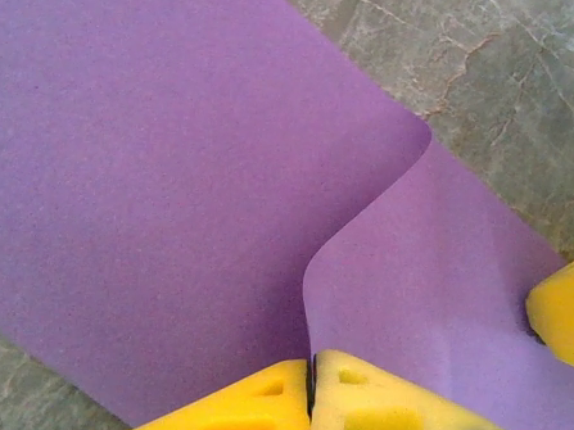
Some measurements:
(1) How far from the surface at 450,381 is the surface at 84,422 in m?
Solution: 0.081
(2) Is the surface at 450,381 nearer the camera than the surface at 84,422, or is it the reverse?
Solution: surface at 84,422
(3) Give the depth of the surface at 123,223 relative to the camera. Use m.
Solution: 0.106
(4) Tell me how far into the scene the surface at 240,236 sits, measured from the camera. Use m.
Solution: 0.112
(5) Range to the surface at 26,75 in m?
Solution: 0.104
